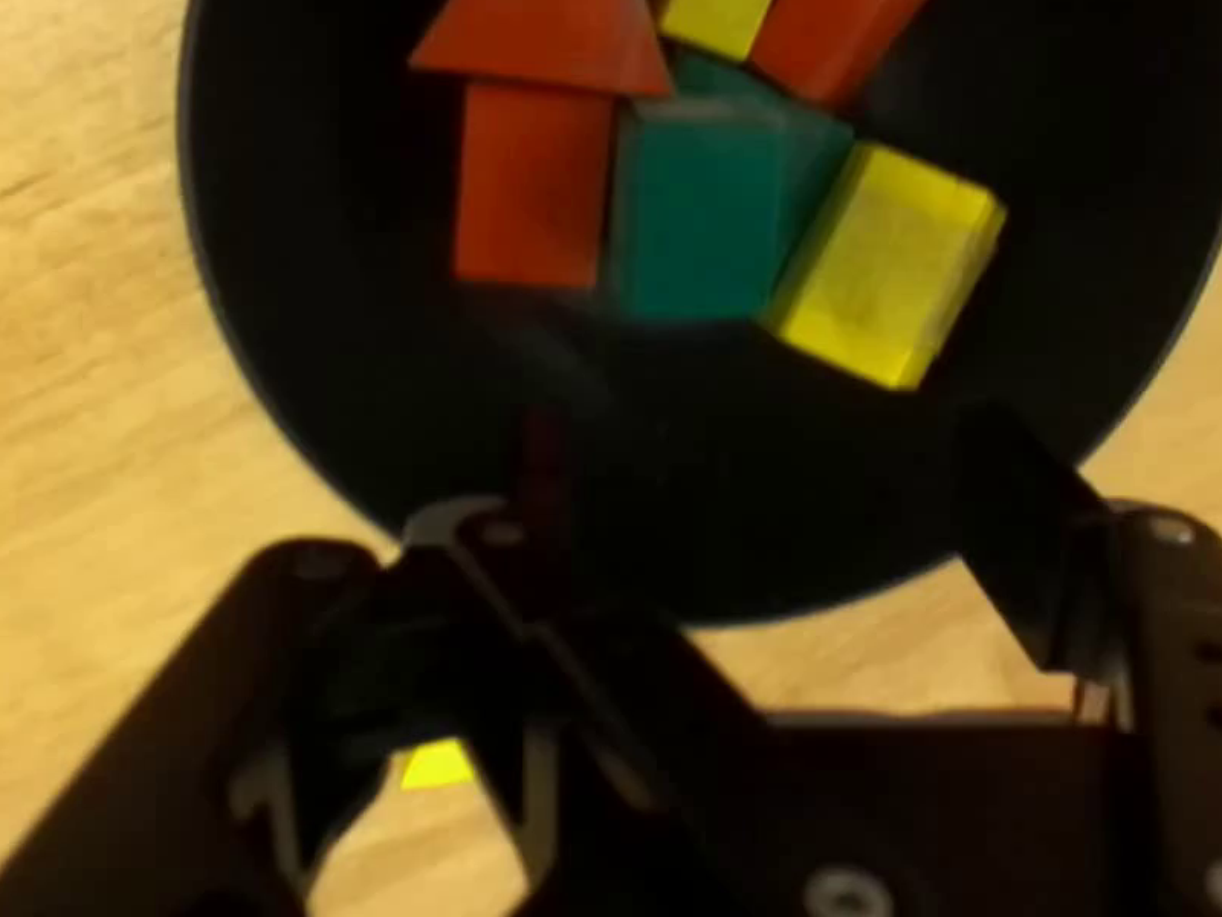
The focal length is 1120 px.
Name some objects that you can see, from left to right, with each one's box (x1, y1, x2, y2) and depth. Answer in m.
- red block: [454, 81, 616, 289], 0.198 m
- green block: [608, 98, 800, 322], 0.182 m
- green block: [671, 49, 855, 261], 0.208 m
- yellow block: [767, 142, 1005, 388], 0.210 m

